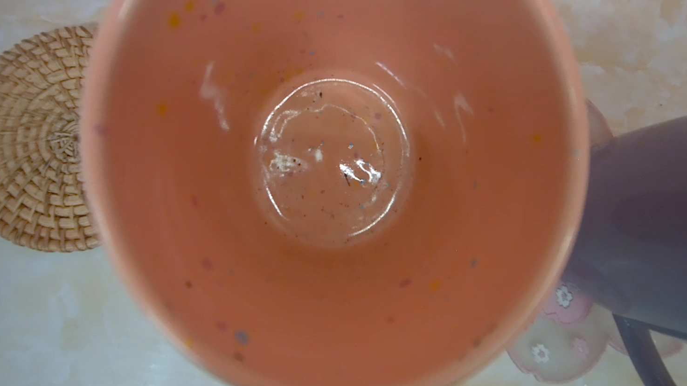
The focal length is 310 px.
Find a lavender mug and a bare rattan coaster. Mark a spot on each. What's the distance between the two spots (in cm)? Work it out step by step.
Lavender mug: pixel (679, 258), depth ≈ 10.3 cm
Bare rattan coaster: pixel (17, 160), depth ≈ 15.5 cm
Gap in the image plane ≈ 27.3 cm
Depth gap = 15.5 - 10.3 = 5.2 cm
Straight-line distance = √(gap in the image plane² + depth gap²) = √(27.3² + 5.2²) = 27.8 cm
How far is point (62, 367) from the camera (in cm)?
14.8
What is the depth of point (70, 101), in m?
0.162
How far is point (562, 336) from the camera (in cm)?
17.5
